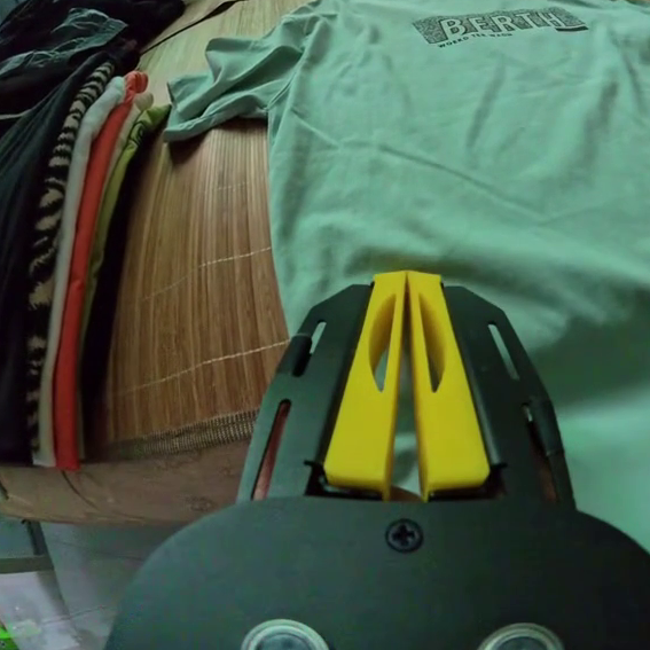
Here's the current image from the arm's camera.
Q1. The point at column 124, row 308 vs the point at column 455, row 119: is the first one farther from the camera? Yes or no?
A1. yes

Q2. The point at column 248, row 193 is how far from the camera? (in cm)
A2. about 24.2 centimetres

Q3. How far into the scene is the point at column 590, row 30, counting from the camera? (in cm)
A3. about 18.3 centimetres

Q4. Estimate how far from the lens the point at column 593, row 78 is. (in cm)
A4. about 16.9 centimetres

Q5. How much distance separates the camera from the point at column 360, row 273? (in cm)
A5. about 18.3 centimetres

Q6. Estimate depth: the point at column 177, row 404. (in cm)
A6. about 20.6 centimetres

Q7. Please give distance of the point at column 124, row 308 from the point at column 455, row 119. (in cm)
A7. about 31.1 centimetres

